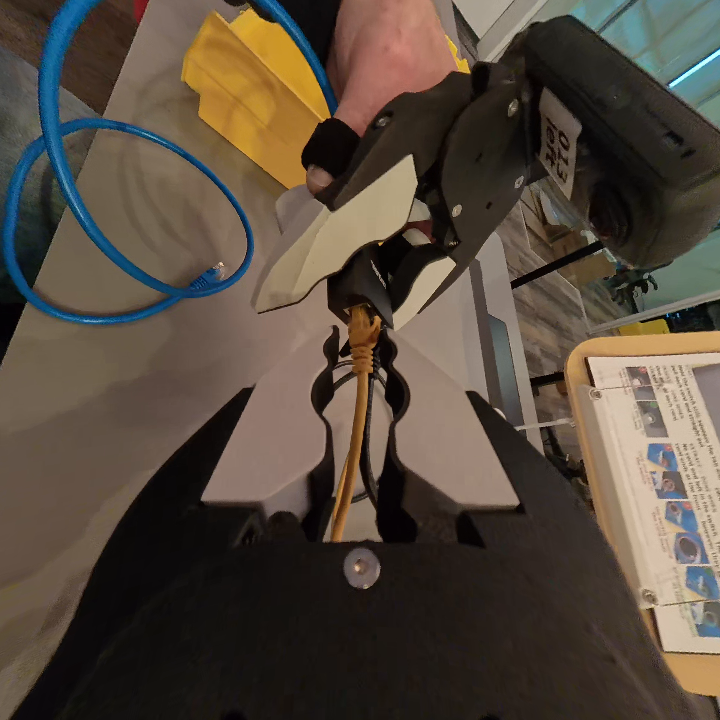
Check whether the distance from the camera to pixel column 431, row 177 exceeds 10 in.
No.
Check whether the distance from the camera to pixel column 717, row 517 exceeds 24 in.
No.
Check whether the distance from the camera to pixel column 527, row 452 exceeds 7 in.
No.
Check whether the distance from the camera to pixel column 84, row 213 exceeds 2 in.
Yes.
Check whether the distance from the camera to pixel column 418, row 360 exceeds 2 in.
Yes.
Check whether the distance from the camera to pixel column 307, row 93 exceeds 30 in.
No.
